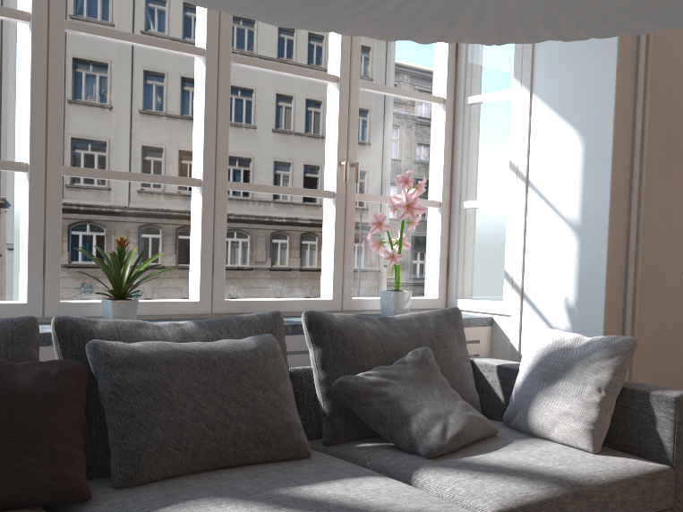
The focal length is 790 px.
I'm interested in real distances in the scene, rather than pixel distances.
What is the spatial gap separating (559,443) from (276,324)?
3.65 feet

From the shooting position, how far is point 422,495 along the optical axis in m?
2.22

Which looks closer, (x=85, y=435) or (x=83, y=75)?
(x=85, y=435)

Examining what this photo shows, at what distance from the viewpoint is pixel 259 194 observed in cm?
5241

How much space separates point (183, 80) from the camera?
5197 cm

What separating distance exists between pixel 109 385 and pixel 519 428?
157 centimetres

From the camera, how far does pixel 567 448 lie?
2777mm

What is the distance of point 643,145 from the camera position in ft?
11.5

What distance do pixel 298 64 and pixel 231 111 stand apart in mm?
5402

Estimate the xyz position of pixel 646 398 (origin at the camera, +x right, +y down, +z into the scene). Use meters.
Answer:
(1.09, 0.51, 2.81)

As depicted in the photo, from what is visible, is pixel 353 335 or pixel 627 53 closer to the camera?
pixel 353 335

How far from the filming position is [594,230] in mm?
3461

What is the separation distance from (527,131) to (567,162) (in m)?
0.28

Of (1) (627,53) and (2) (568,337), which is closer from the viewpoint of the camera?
(2) (568,337)

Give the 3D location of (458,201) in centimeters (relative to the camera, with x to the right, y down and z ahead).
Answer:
(61, -28, 410)

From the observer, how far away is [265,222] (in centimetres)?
5237

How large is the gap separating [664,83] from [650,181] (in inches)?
17.9

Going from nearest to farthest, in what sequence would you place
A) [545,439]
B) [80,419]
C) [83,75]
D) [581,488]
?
[80,419], [581,488], [545,439], [83,75]

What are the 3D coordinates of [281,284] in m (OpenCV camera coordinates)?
(-3.95, 1.87, 52.16)

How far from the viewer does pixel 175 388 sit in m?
2.33

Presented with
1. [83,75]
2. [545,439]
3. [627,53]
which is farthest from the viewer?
[83,75]

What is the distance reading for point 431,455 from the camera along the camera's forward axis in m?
2.56

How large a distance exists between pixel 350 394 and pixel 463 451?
43 centimetres
